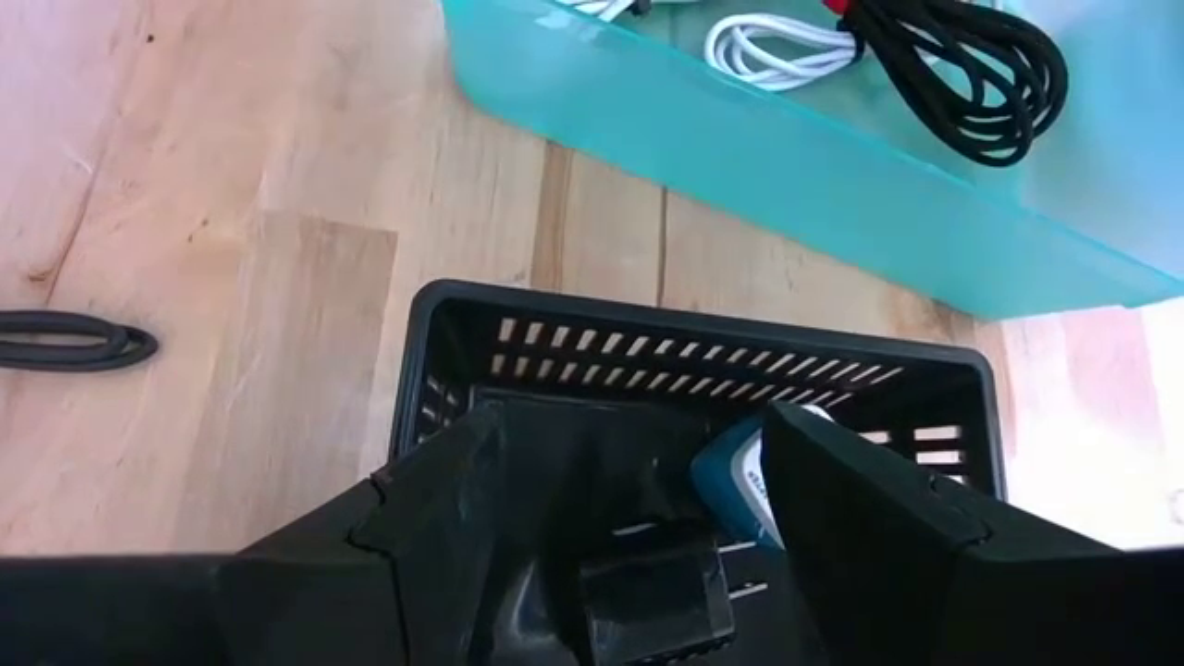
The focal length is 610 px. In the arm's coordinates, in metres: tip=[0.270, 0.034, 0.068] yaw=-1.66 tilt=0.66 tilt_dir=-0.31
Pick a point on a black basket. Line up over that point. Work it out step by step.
Black basket: at (703, 352)
Going straight down, the gripper lands at: (578, 462)
Gap right in the picture ≈ 0.027 m
Gap up in the picture ≈ 0.026 m
Picture right, in the arm's axes = (cos(yaw), sin(yaw)) = (cos(-1.66), sin(-1.66)) = (-0.089, -0.996)
Picture up, in the arm's axes = (-sin(yaw), cos(yaw)) = (0.996, -0.089)
Move = gap right × picture right + gap up × picture up = 0.027 × (-0.089, -0.996) + 0.026 × (0.996, -0.089) = (0.023, -0.029) m
Goal = tip + move = (0.270, 0.034) + (0.023, -0.029) = (0.293, 0.005) m
Length of the move = √(0.023² + (-0.029)²) = 0.037 m
Already lined up (within 0.02 m)? 0.037 ≥ 0.02, so no
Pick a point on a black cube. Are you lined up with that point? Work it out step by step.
Black cube: at (659, 592)
Going straight down, the gripper lands at: (578, 462)
Gap right in the picture ≈ 0.017 m
Gap up in the picture ≈ -0.034 m
Picture right, in the arm's axes = (cos(yaw), sin(yaw)) = (cos(-1.66), sin(-1.66)) = (-0.089, -0.996)
Picture up, in the arm's axes = (-sin(yaw), cos(yaw)) = (0.996, -0.089)
Move = gap right × picture right + gap up × picture up = 0.017 × (-0.089, -0.996) + (-0.034) × (0.996, -0.089) = (-0.035, -0.014) m
Goal = tip + move = (0.270, 0.034) + (-0.035, -0.014) = (0.235, 0.020) m
Length of the move = √((-0.035)² + (-0.014)²) = 0.038 m
Lined up (within 0.02 m)? 0.038 ≥ 0.02, so no
